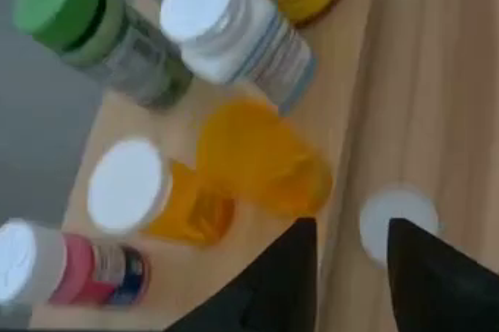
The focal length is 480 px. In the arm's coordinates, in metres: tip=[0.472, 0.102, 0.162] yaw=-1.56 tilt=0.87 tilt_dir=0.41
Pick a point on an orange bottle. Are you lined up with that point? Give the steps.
Orange bottle: at (256, 157)
Where the gripper would land, going straight down: (468, 320)
Error right in the picture ≈ -0.064 m
Error up in the picture ≈ 0.059 m
Picture right, in the arm's axes = (cos(yaw), sin(yaw)) = (cos(-1.56), sin(-1.56)) = (0.011, -1.000)
Picture up, in the arm's axes = (-sin(yaw), cos(yaw)) = (1.000, 0.011)
Move = error right × picture right + error up × picture up = -0.064 × (0.011, -1.000) + 0.059 × (1.000, 0.011) = (0.058, 0.065) m
Target = tip + move = (0.472, 0.102) + (0.058, 0.065) = (0.530, 0.167) m
Distance to move = √(0.058² + 0.065²) = 0.087 m
Lined up (within 0.02 m)? 0.087 ≥ 0.02, so no
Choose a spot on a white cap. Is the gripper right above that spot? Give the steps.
White cap: at (22, 265)
Where the gripper would land, going straight down: (468, 320)
Error right in the picture ≈ -0.174 m
Error up in the picture ≈ 0.018 m
Picture right, in the arm's axes = (cos(yaw), sin(yaw)) = (cos(-1.56), sin(-1.56)) = (0.011, -1.000)
Picture up, in the arm's axes = (-sin(yaw), cos(yaw)) = (1.000, 0.011)
Move = error right × picture right + error up × picture up = -0.174 × (0.011, -1.000) + 0.018 × (1.000, 0.011) = (0.016, 0.174) m
Target = tip + move = (0.472, 0.102) + (0.016, 0.174) = (0.488, 0.276) m
Distance to move = √(0.016² + 0.174²) = 0.175 m
Lined up (within 0.02 m)? 0.175 ≥ 0.02, so no
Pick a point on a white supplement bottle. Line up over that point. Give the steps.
White supplement bottle: at (243, 47)
Where the gripper would land, going straight down: (468, 320)
Error right in the picture ≈ -0.070 m
Error up in the picture ≈ 0.113 m
Picture right, in the arm's axes = (cos(yaw), sin(yaw)) = (cos(-1.56), sin(-1.56)) = (0.011, -1.000)
Picture up, in the arm's axes = (-sin(yaw), cos(yaw)) = (1.000, 0.011)
Move = error right × picture right + error up × picture up = -0.070 × (0.011, -1.000) + 0.113 × (1.000, 0.011) = (0.112, 0.071) m
Target = tip + move = (0.472, 0.102) + (0.112, 0.071) = (0.584, 0.173) m
Distance to move = √(0.112² + 0.071²) = 0.133 m
Lined up before the move (within 0.02 m)? 0.133 ≥ 0.02, so no
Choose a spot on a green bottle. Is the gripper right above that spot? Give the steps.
Green bottle: at (73, 16)
Where the gripper would land, going straight down: (468, 320)
Error right in the picture ≈ -0.155 m
Error up in the picture ≈ 0.139 m
Picture right, in the arm's axes = (cos(yaw), sin(yaw)) = (cos(-1.56), sin(-1.56)) = (0.011, -1.000)
Picture up, in the arm's axes = (-sin(yaw), cos(yaw)) = (1.000, 0.011)
Move = error right × picture right + error up × picture up = -0.155 × (0.011, -1.000) + 0.139 × (1.000, 0.011) = (0.137, 0.157) m
Target = tip + move = (0.472, 0.102) + (0.137, 0.157) = (0.609, 0.259) m
Distance to move = √(0.137² + 0.157²) = 0.208 m
Lined up (within 0.02 m)? 0.208 ≥ 0.02, so no
